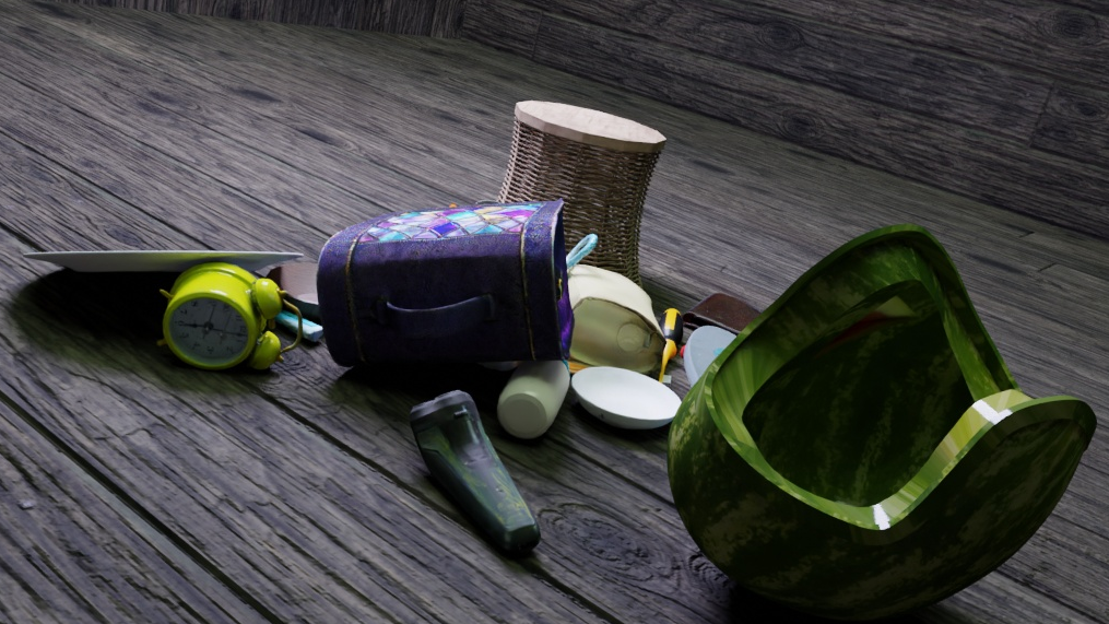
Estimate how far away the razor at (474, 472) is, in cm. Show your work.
Edges: (434, 398), (515, 555)
Physical size across the line of sight ≈ 12.8 cm
Size in pixels = √((515 - 434)² + (555 - 398)²) = 177 px
Focal length ≈ 1000 px
Depth = focal length × physical size / size in pixels = 1000 × 12.8 / 177 = 72.3 cm
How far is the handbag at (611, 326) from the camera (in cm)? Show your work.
Edges: (616, 273), (617, 367)
Physical size across the line of sight ≈ 9.9 cm
Size in pixels = √((617 - 616)² + (367 - 273)²) = 94 px
Depth = focal length × physical size / size in pixels = 1000 × 9.9 / 94 = 105.3 cm
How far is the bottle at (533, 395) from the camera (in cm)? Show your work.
Edges: (533, 361), (533, 439)
Physical size across the line of sight ≈ 7.0 cm
Size in pixels = 439 - 361 = 78 px
Depth = focal length × physical size / size in pixels = 1000 × 7.0 / 78 = 89.7 cm
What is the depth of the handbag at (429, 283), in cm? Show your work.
Edges: (317, 293), (568, 278)
Physical size across the line of sight ≈ 22.4 cm
Size in pixels = √((568 - 317)² + (293 - 278)²) = 251 px
Depth = focal length × physical size / size in pixels = 1000 × 22.4 / 251 = 89.2 cm
